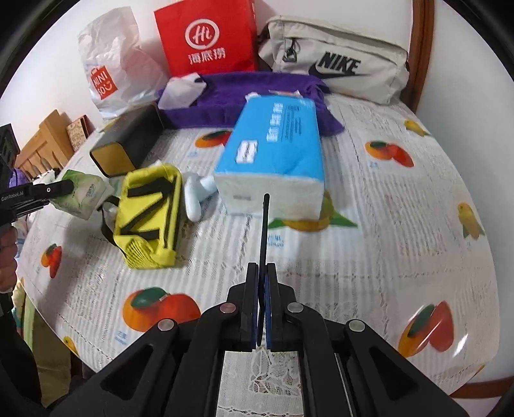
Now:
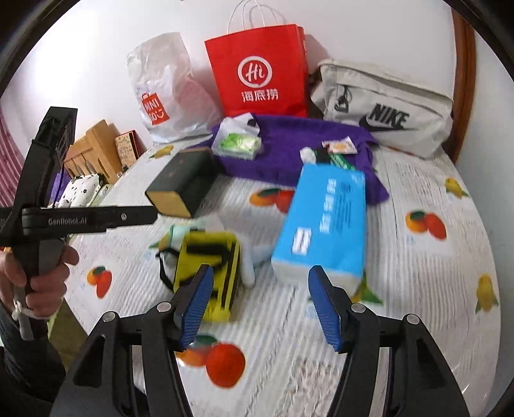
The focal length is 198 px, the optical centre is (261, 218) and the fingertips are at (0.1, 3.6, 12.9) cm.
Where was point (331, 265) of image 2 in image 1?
[284, 171]
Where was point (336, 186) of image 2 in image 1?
[283, 107]
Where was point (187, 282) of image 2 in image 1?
[128, 226]
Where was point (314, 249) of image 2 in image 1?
[261, 156]
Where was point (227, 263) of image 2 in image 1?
[168, 196]
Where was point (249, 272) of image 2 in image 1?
[194, 204]
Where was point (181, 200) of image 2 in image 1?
[124, 153]
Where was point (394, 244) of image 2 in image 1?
[357, 169]
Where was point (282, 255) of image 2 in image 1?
[225, 166]
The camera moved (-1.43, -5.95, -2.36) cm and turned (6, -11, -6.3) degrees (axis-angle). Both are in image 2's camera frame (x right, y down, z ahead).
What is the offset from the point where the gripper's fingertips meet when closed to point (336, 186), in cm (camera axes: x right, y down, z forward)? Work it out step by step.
In image 1: (283, 107)
Lens distortion: too large to triangulate
Depth ≈ 22.2 cm
Right of the camera ≈ 9.0 cm
Down from the camera ≈ -3.8 cm
Offset = (right, down, depth) - fingertips = (9.0, -3.8, 22.2) - (0.1, 3.6, 12.9) = (8.9, -7.4, 9.3) cm
Between the fingers? no
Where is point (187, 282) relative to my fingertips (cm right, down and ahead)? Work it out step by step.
In image 1: (128, 226)
Lens distortion: too large to triangulate
Depth ≈ 20.7 cm
Right of the camera ≈ -8.4 cm
Down from the camera ≈ 7.4 cm
Offset = (right, down, depth) - fingertips = (-8.4, 7.4, 20.7) - (0.1, 3.6, 12.9) = (-8.5, 3.8, 7.8) cm
Between the fingers? no
